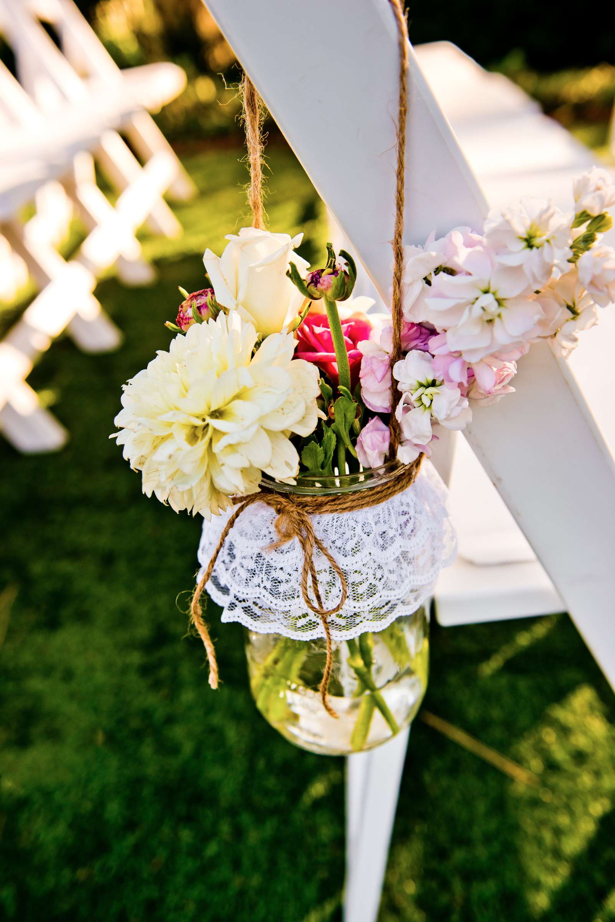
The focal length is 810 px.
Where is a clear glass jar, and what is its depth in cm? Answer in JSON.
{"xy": [355, 675], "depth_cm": 36.8}
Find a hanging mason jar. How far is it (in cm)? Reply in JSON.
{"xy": [364, 619], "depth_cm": 33.5}
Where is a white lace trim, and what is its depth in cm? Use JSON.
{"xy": [361, 549], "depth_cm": 32.1}
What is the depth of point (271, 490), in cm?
31.1
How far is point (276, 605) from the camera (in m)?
0.33
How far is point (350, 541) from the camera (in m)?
0.32
